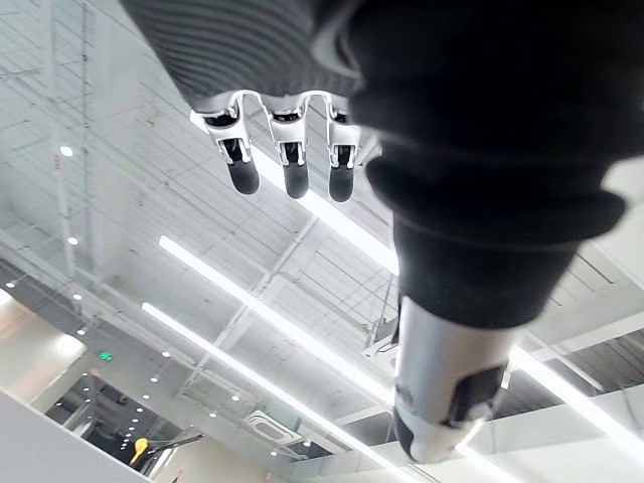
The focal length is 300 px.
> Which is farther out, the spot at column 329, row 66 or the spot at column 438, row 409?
spot at column 438, row 409
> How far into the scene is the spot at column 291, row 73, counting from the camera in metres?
0.062
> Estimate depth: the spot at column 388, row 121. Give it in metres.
0.052
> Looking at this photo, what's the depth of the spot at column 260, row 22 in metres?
0.049
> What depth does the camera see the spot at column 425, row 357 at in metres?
0.076
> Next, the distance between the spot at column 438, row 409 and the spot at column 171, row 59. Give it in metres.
0.112
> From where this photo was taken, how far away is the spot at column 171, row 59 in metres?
0.065
